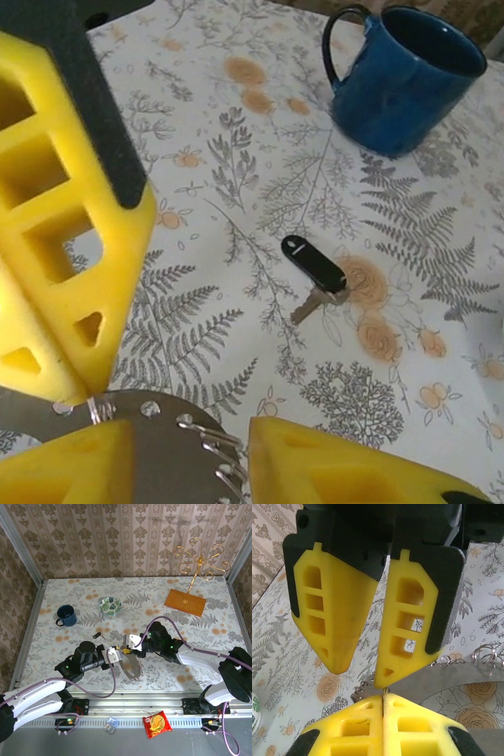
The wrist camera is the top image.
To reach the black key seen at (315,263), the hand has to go right.
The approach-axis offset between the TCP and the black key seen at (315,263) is 21 cm.
